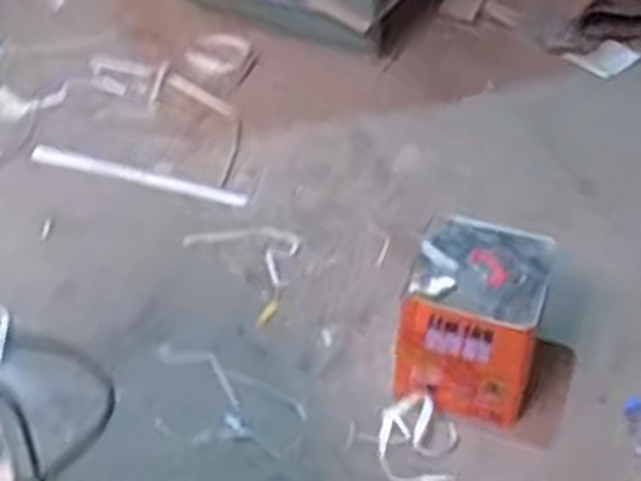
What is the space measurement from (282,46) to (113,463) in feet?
4.287

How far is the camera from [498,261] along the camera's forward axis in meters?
1.732

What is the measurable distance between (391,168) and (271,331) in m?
0.554

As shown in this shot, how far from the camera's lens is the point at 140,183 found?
2.271 metres

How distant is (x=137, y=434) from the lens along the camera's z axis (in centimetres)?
171.1

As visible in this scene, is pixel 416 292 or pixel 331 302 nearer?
pixel 416 292

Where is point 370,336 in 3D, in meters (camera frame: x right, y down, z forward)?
(0.094, 0.180, 1.926)

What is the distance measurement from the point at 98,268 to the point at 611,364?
1026 millimetres

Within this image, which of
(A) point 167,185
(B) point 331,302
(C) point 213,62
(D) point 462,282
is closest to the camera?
(D) point 462,282

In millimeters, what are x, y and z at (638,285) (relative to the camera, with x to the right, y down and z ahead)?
(648, 92, 2069)

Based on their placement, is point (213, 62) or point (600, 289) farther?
point (213, 62)

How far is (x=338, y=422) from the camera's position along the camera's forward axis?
5.855 ft

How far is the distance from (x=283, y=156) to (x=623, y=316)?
31.17 inches

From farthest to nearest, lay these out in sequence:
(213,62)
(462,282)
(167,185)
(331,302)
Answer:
1. (213,62)
2. (167,185)
3. (331,302)
4. (462,282)

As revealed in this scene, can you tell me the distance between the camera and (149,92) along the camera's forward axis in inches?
95.38

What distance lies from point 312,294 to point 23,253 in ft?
1.916

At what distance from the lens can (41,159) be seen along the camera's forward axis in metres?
2.294

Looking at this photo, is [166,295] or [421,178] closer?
[166,295]

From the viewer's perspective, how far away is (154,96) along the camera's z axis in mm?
2426

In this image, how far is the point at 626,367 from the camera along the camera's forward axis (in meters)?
1.896

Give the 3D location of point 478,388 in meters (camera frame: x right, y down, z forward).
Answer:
(0.279, 0.261, 1.811)

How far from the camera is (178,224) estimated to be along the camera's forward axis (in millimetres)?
2219

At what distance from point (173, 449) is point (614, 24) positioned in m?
1.495
